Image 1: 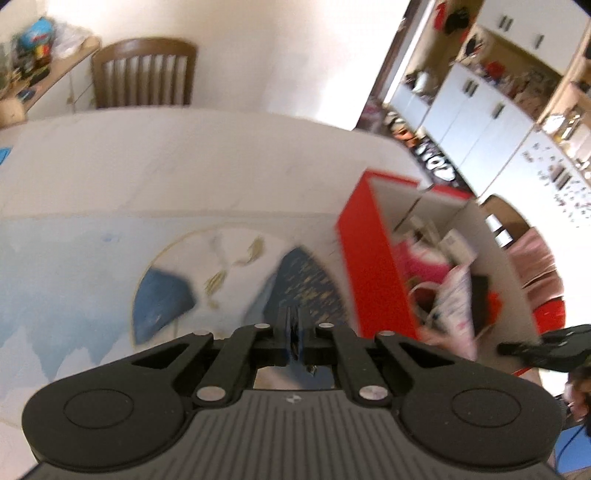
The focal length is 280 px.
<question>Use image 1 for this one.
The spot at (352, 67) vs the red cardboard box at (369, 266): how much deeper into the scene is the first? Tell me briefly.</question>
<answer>It's 78.3 centimeters farther away.</answer>
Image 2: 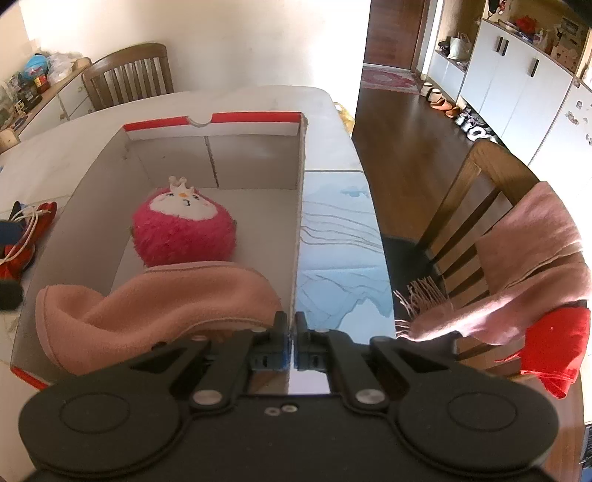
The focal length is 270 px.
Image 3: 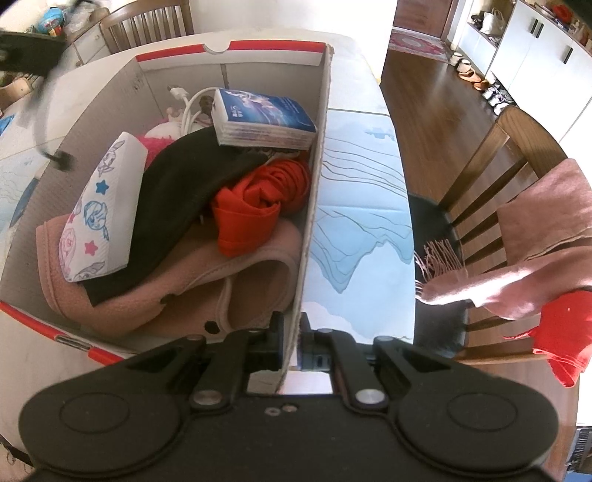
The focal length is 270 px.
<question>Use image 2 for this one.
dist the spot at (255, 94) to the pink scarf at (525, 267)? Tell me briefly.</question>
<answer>That's roughly 57.3 centimeters.</answer>
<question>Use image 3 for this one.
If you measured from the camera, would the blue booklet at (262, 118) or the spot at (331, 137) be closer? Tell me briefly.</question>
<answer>The blue booklet at (262, 118) is the nearer one.</answer>
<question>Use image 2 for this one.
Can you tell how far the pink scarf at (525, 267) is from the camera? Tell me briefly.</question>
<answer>32.3 centimeters or so.</answer>
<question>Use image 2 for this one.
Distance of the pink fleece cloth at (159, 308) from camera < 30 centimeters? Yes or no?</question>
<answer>Yes</answer>
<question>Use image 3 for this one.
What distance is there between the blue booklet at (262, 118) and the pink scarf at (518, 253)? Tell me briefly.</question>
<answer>Looks like 46.7 centimeters.</answer>
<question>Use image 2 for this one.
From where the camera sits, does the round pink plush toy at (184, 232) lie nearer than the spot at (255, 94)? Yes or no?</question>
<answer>Yes</answer>
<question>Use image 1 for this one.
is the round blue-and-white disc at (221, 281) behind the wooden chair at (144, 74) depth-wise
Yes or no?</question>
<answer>No</answer>
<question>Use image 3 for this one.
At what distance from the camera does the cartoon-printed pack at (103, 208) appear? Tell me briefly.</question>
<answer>Roughly 13.5 centimeters from the viewpoint.</answer>
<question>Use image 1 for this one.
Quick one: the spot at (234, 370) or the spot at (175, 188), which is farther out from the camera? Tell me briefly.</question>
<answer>The spot at (175, 188) is further away.</answer>
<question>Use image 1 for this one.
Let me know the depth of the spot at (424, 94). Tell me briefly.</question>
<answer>About 229.8 centimeters from the camera.</answer>
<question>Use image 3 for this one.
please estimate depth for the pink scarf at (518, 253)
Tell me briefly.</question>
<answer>Around 35.9 centimeters.</answer>
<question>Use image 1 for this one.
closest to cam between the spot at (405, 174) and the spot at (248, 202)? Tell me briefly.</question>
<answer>The spot at (248, 202) is closer to the camera.</answer>
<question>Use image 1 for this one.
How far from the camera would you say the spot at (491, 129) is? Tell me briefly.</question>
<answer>The spot at (491, 129) sits about 156.3 centimeters away.</answer>
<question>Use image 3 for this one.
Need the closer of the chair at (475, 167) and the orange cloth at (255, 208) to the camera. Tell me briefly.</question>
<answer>The orange cloth, by the look of it.</answer>
